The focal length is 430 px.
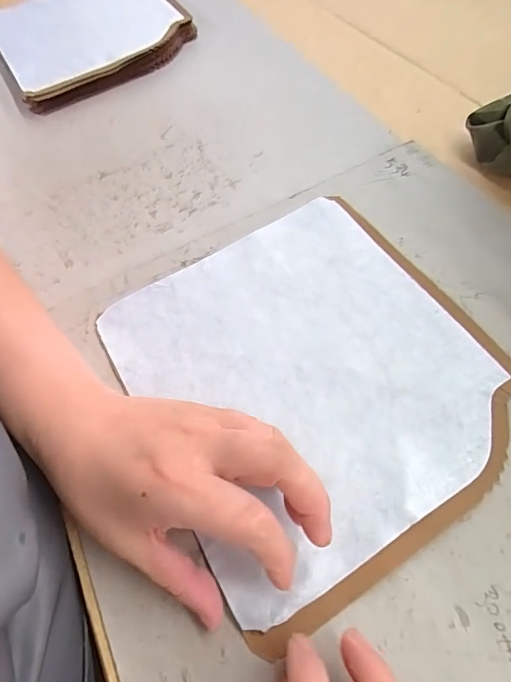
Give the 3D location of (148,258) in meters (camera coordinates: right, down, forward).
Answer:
(-0.085, -0.067, 0.339)

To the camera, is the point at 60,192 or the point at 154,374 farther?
the point at 60,192

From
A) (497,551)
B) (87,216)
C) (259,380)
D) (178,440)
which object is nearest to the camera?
(178,440)

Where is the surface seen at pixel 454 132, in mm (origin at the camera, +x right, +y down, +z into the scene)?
(179, -188, 378)

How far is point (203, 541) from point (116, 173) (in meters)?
0.324

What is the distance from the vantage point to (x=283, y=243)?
338 millimetres

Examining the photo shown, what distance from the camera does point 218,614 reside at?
0.694ft

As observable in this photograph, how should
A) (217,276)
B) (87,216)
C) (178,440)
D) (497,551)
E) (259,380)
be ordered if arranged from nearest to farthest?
(178,440) → (497,551) → (259,380) → (217,276) → (87,216)

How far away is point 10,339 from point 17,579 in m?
0.124

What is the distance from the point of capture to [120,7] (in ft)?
1.739

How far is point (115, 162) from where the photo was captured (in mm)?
405

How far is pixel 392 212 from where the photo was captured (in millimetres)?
352

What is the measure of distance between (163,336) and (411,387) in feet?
0.553

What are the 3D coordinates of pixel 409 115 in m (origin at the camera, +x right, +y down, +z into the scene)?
(0.154, -0.225, 0.418)

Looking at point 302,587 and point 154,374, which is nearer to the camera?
point 302,587

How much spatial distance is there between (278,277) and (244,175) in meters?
0.124

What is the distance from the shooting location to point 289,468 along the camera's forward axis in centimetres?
19.5

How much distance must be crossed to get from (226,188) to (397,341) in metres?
0.203

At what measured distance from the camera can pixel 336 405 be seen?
267 mm

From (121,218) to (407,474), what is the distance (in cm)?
29.5

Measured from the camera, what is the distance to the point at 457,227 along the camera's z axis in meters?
0.340

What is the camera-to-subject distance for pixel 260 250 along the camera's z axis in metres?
0.336

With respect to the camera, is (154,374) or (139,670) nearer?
(139,670)
